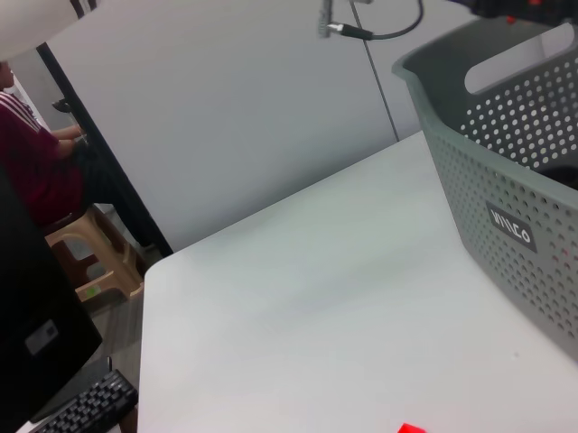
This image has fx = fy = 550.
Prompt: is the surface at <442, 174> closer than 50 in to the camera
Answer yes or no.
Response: yes

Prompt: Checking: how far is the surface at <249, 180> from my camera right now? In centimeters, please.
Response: The depth is 82 cm.

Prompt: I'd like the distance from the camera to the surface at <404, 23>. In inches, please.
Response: The depth is 30 in.

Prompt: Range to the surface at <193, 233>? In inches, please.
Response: 33 in or so.

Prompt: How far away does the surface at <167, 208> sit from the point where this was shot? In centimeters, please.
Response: The camera is 82 cm from the surface at <167, 208>.

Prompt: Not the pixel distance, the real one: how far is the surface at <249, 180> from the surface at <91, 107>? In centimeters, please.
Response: The distance is about 24 cm.

